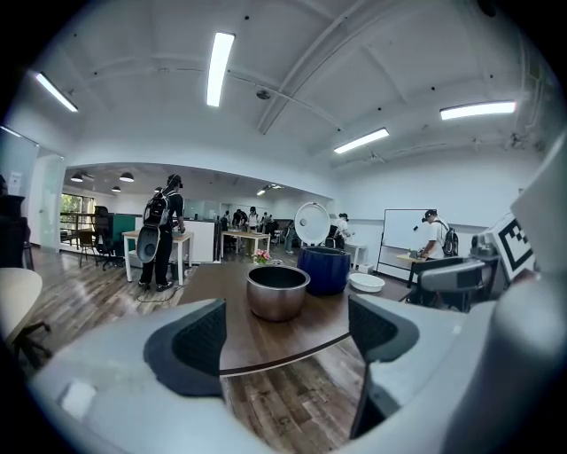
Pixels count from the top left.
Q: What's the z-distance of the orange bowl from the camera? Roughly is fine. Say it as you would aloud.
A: Can't see any orange bowl.
Q: Where along the depth axis is the dark blue rice cooker, counting from the camera? Roughly is fine. Say it as you would aloud.
A: Fifty-eight centimetres.
Q: Could you estimate how far the round steel inner pot is from the camera? Roughly is fine. Say it as you would aloud.
A: Thirty-five centimetres.
